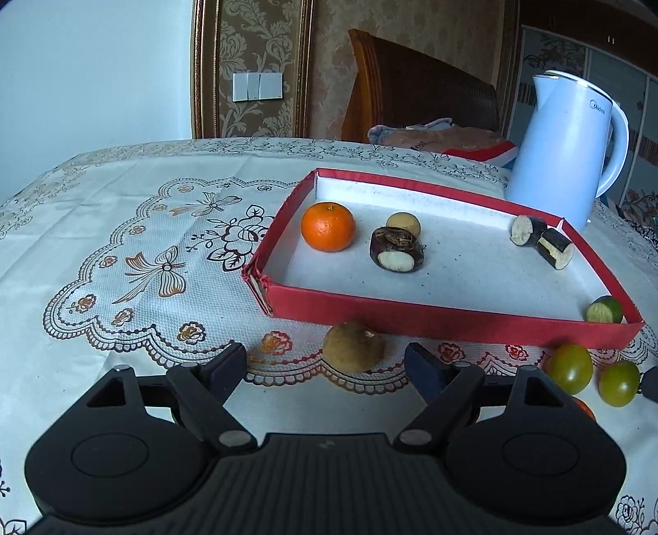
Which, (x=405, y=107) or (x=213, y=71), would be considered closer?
(x=213, y=71)

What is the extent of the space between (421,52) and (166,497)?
1.807m

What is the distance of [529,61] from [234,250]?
3918 mm

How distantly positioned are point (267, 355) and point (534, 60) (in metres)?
3.968

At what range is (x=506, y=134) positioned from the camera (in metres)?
2.852

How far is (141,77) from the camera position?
0.598 m

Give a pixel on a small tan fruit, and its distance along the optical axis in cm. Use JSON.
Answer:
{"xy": [404, 224], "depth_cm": 25.4}

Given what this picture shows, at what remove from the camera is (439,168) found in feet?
1.655

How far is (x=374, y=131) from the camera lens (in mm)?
1067

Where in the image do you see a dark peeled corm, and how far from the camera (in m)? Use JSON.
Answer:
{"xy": [397, 249], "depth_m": 0.219}

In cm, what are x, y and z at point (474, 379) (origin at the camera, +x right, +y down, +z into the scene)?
(4.7, 3.3, 8.5)

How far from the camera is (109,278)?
0.202m

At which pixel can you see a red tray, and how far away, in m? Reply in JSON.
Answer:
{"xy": [411, 324], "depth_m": 0.173}

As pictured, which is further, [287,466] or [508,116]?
[508,116]

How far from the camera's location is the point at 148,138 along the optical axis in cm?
71.2

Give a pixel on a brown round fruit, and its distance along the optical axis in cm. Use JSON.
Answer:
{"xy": [353, 348], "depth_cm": 14.9}

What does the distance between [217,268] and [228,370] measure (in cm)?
12.3

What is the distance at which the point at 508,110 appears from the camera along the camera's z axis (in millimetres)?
2584

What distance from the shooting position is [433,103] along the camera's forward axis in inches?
52.95

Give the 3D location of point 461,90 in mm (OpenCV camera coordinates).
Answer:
(860, -1164, 1568)

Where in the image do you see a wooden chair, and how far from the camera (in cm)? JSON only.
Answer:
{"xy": [411, 82], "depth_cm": 118.7}

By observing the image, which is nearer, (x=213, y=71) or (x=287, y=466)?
(x=287, y=466)
